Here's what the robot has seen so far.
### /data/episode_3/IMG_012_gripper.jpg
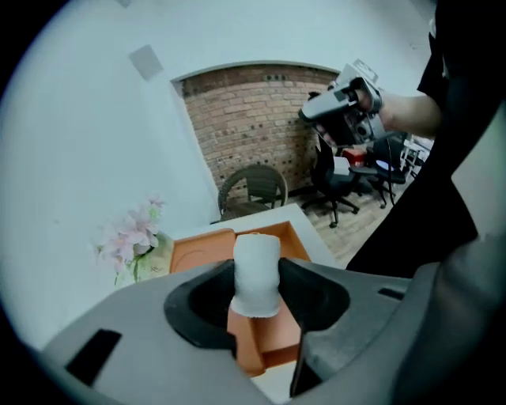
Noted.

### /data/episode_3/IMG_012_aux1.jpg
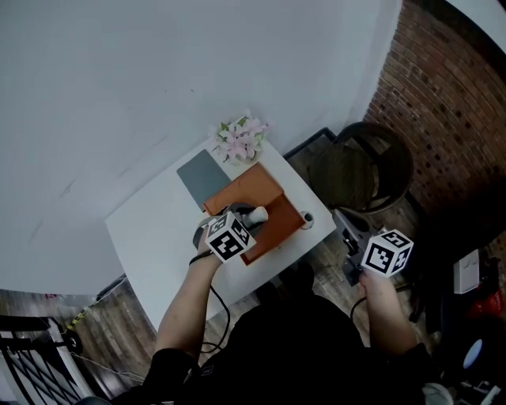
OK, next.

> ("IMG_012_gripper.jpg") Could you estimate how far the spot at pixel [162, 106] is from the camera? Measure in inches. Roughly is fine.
Approximately 22in
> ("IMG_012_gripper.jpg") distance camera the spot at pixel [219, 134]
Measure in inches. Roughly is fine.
Approximately 38in
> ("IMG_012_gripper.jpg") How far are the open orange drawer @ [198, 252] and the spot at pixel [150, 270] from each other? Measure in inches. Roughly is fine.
Approximately 5in
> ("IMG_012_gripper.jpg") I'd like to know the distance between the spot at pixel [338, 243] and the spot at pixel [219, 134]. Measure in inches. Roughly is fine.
Approximately 61in
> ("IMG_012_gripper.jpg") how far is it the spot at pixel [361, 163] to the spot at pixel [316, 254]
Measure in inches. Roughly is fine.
Approximately 70in
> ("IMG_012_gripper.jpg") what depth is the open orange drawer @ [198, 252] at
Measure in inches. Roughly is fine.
Approximately 9in
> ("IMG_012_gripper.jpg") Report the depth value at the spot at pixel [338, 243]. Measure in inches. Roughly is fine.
Approximately 41in
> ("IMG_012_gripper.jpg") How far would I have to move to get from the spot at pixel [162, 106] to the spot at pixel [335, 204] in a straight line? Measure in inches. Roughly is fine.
Approximately 70in
